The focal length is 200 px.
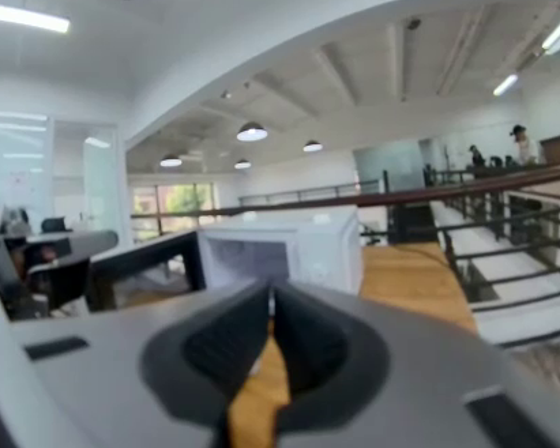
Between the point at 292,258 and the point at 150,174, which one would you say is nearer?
the point at 292,258

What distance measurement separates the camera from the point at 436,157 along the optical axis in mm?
4045

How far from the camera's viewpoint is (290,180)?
558.3 cm

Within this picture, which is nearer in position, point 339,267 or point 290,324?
point 290,324

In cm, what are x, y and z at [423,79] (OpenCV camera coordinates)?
(317.2, -293.3, 320.8)

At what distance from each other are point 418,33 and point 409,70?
1082mm

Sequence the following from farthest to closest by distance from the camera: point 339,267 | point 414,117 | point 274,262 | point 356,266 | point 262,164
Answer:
point 262,164
point 414,117
point 274,262
point 356,266
point 339,267

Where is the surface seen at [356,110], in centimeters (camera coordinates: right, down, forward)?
(203.9, -286.6, 462.9)

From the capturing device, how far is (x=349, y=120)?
15.578 ft

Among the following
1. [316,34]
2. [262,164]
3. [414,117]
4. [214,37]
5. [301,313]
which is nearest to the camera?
[301,313]

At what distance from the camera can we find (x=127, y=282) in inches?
15.29

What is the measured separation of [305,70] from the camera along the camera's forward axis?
3.262 metres

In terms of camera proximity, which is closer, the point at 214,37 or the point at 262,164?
the point at 214,37

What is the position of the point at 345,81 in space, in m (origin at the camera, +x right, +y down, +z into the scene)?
(1.477, -3.035, 3.651)

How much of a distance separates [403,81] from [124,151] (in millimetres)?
5538

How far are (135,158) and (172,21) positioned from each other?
3.358 meters

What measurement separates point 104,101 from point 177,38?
4.884 ft

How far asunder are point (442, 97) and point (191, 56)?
5433 mm

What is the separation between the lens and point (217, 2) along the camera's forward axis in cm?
123.8

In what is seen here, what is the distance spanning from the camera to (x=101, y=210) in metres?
2.509

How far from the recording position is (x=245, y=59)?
48.58 inches

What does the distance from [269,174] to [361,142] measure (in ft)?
8.754

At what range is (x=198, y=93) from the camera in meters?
1.591
